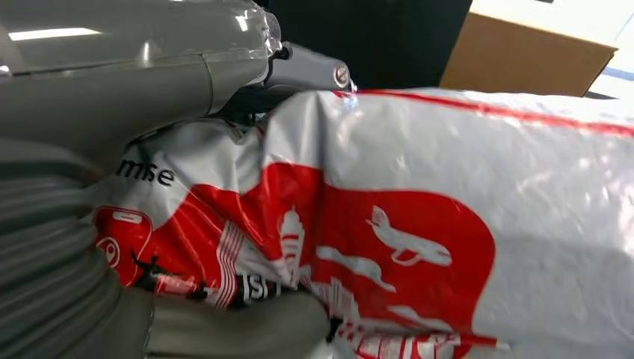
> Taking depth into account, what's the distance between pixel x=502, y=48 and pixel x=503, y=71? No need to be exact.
20 millimeters.
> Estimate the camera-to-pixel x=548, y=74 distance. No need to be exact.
267 millimeters.
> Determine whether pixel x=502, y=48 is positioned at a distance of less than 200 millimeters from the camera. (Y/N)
N.
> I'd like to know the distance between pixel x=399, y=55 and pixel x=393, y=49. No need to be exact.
6 millimeters.
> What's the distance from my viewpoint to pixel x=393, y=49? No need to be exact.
237 millimeters.
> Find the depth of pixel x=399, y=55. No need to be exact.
238 millimeters.
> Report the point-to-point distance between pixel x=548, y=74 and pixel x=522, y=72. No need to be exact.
20 millimeters.
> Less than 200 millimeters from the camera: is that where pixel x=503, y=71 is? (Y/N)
N.
